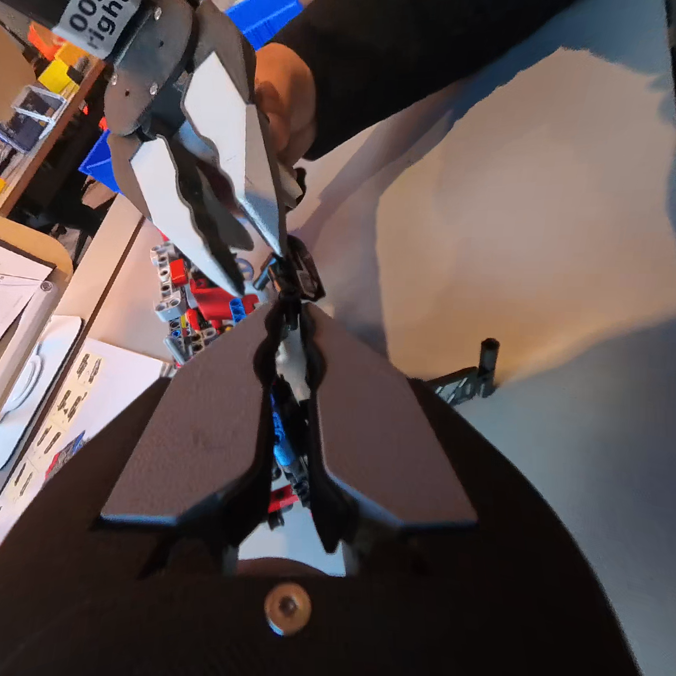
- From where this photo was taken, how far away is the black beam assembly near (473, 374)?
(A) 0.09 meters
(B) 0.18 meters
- B
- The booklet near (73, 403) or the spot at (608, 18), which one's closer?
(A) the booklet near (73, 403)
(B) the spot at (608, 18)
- B
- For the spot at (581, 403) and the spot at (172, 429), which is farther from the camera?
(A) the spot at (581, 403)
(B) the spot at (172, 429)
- A
